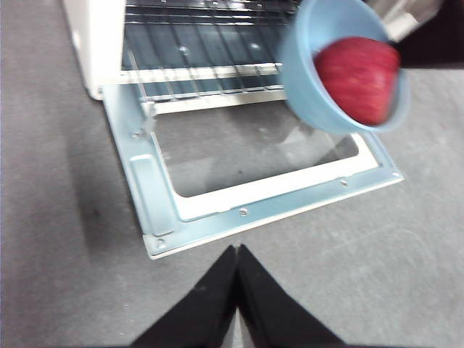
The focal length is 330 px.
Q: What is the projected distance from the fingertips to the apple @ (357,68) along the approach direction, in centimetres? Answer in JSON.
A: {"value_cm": 17.4}
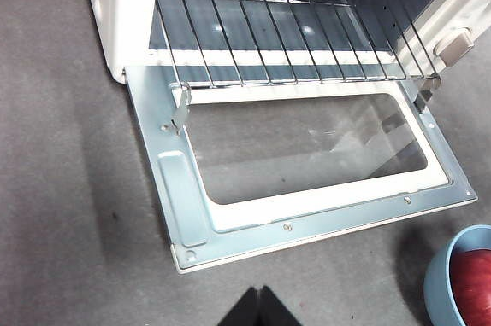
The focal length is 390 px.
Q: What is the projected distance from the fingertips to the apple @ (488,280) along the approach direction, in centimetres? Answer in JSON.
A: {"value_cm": 16.0}
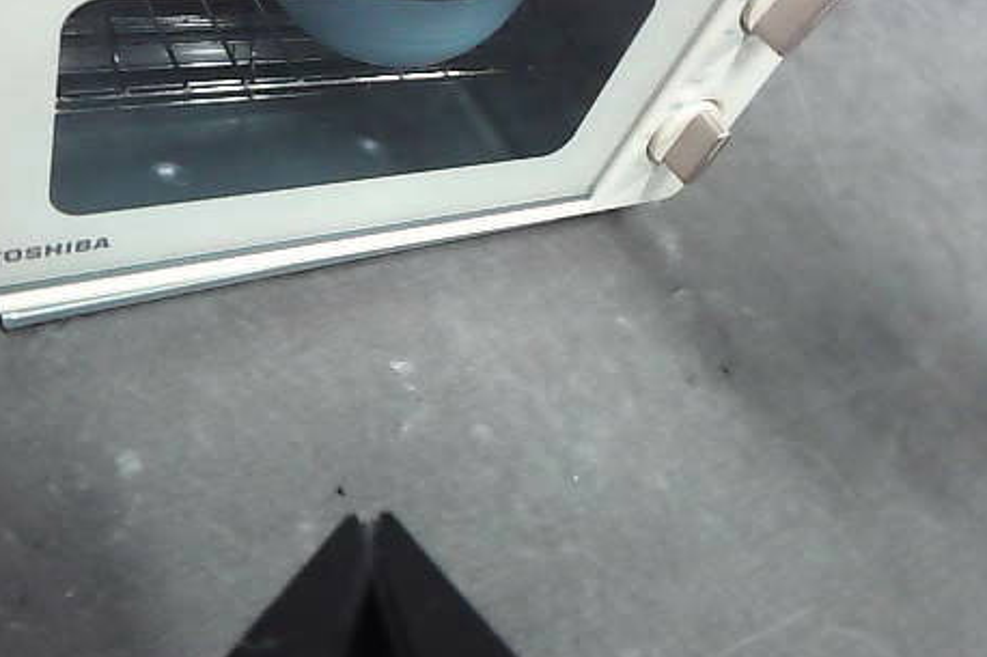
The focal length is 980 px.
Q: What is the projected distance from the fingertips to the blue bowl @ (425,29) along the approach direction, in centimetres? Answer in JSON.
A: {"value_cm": 25.7}
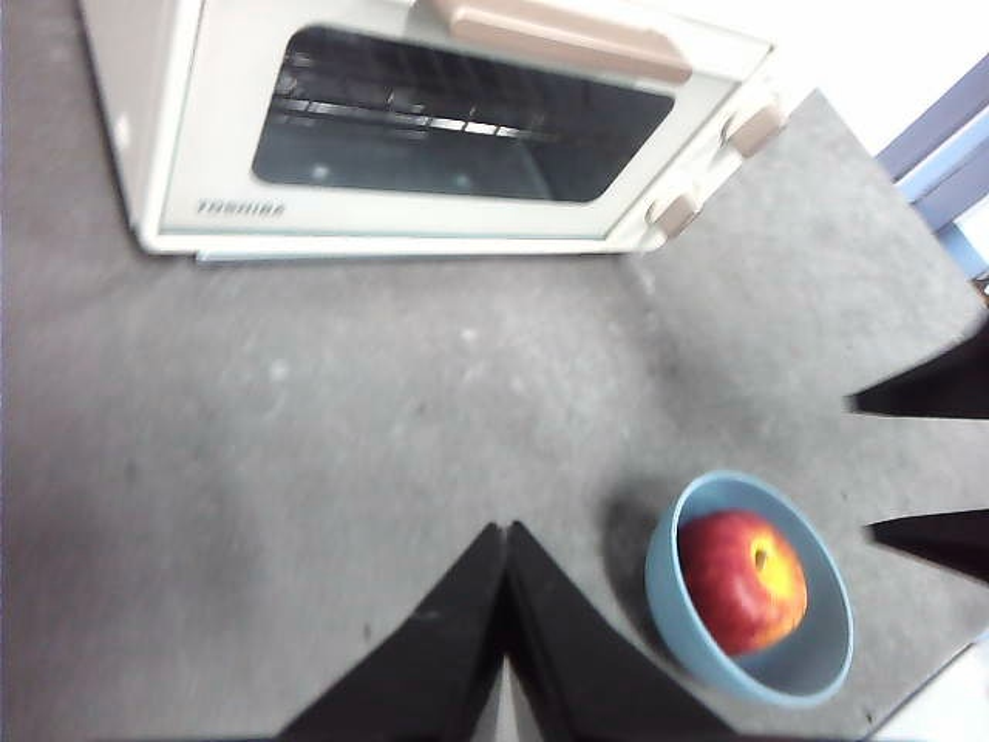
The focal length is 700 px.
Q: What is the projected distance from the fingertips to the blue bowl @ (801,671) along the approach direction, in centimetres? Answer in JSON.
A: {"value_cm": 18.5}
